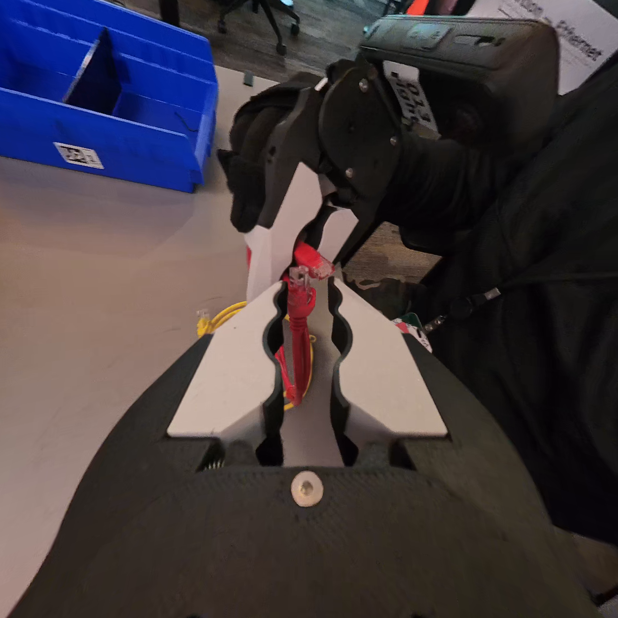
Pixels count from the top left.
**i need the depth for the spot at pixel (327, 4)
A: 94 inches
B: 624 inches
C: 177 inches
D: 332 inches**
A

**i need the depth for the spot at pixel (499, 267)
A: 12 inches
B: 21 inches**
A

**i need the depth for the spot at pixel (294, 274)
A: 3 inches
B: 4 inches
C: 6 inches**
C

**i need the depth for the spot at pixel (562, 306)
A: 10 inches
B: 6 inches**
A

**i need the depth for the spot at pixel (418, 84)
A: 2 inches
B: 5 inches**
B

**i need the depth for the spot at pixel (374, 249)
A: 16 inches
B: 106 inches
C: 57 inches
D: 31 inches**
C

